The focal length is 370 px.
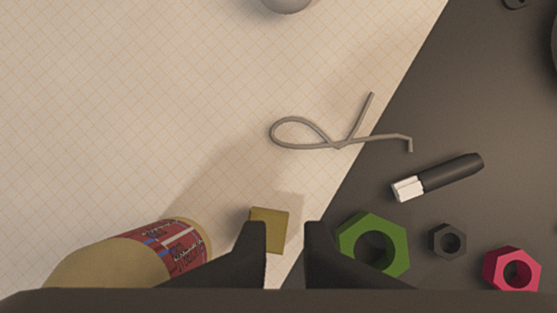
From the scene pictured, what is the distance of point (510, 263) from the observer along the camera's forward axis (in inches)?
9.10

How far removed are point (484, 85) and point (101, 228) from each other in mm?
263

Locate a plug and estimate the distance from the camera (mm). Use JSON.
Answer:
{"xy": [438, 176], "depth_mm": 222}

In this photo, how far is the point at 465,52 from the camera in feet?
0.784

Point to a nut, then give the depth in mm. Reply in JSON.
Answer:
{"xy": [394, 242], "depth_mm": 213}

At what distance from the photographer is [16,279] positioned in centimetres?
23.8

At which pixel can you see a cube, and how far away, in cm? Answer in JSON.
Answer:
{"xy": [273, 227], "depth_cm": 21.3}

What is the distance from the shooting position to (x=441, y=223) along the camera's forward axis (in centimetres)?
23.3

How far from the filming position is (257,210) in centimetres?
21.4

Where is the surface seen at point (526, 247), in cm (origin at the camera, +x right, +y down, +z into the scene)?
(15.6, 5.7, 23.1)

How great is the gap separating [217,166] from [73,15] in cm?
14.0

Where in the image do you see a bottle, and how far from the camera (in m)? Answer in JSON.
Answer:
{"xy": [136, 256], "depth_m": 0.141}

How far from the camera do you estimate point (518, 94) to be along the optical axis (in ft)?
0.776

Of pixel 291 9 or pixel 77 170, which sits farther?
pixel 77 170

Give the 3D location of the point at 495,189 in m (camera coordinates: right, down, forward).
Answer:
(0.137, 0.021, 0.234)

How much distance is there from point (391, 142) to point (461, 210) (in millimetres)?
62

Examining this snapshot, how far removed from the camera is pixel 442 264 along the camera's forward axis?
232 mm

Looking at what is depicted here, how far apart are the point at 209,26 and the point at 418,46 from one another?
0.137 m

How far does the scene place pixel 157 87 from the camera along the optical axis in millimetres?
243

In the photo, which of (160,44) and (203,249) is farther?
(160,44)
